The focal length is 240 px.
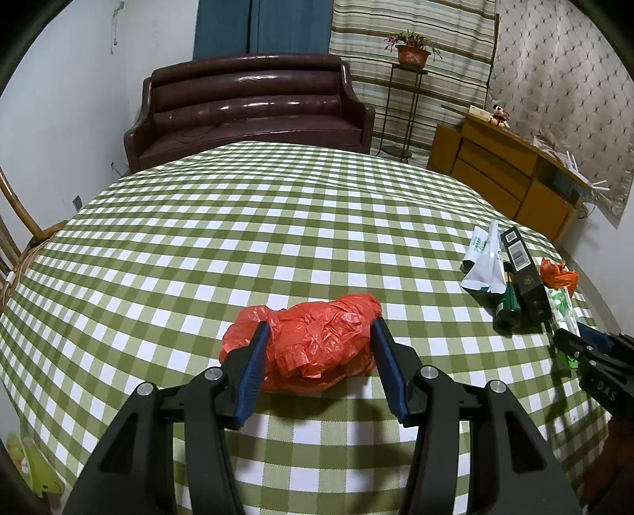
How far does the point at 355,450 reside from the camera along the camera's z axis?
0.325 feet

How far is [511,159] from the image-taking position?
1.10 meters

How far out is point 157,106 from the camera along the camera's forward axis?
137.0 centimetres

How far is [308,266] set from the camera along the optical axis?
0.20 meters

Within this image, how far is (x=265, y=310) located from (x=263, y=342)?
0.03 metres

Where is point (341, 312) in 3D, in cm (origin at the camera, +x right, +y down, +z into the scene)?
(1.0, 2.1, 11.2)

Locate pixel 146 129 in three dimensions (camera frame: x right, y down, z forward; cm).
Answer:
(-131.9, -104.0, 127.0)

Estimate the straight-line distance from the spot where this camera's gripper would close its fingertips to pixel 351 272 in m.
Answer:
0.08

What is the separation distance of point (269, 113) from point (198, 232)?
194.6 cm

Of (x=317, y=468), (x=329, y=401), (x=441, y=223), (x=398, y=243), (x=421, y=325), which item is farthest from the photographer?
(x=441, y=223)

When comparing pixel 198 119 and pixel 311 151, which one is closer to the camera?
pixel 311 151

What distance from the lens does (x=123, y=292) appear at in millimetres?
158

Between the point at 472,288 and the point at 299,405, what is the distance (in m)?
0.17

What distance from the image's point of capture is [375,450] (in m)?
0.10

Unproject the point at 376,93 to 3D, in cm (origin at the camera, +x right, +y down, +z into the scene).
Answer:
(53.7, -164.7, 183.8)

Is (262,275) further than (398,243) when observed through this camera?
No

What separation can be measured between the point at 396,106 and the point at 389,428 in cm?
235.2

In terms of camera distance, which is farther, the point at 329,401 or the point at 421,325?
the point at 421,325

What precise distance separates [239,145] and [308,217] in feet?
1.16

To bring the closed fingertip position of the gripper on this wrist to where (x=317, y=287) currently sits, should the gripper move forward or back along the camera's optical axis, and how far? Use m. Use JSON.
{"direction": "forward", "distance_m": 0.051}

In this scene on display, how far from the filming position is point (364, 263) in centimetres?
20.4

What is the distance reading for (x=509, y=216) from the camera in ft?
4.19

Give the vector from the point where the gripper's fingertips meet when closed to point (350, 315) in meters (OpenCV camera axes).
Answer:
(0.014, -0.012, -0.020)

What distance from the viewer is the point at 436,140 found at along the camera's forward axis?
5.733 feet

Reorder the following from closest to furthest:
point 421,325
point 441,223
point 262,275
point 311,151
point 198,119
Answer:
point 421,325 → point 262,275 → point 441,223 → point 311,151 → point 198,119

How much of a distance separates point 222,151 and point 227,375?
492 mm

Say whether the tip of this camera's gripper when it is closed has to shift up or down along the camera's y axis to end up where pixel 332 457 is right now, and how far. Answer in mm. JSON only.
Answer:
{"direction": "down", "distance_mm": 62}
